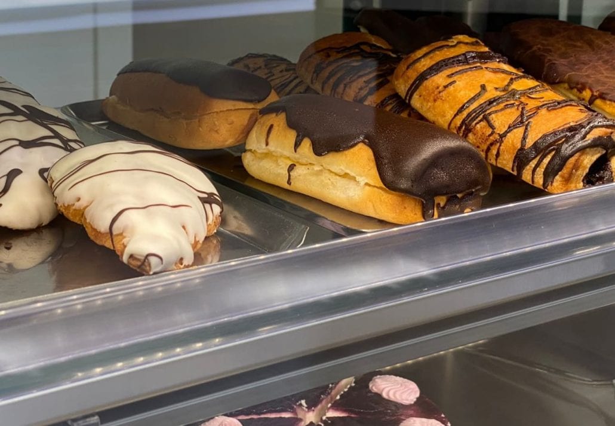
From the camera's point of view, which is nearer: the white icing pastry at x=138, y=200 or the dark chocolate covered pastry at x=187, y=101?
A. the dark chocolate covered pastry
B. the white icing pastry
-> B.
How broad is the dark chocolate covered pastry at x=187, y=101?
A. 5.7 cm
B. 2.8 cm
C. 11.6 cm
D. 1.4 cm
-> A.
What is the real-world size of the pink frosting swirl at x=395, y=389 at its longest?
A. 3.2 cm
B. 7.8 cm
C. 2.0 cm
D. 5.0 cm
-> A.
